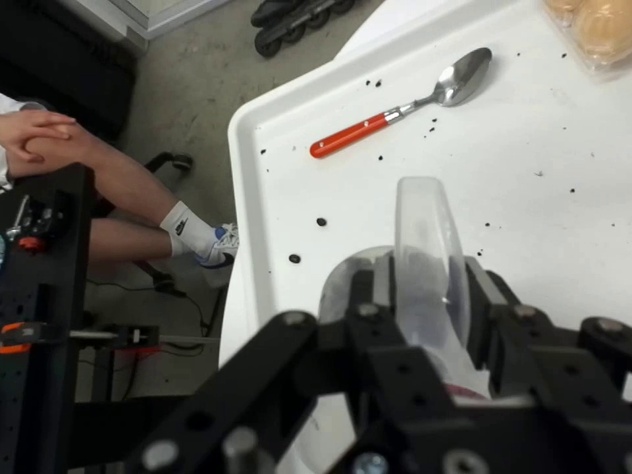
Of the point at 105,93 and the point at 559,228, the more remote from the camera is the point at 105,93.
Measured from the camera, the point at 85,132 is 1.29 m away.
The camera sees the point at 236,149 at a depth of 0.54 m.
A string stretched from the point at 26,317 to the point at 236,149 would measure 0.28 m.
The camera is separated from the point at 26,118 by 1.22 m.
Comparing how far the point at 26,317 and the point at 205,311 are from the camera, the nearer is the point at 26,317.
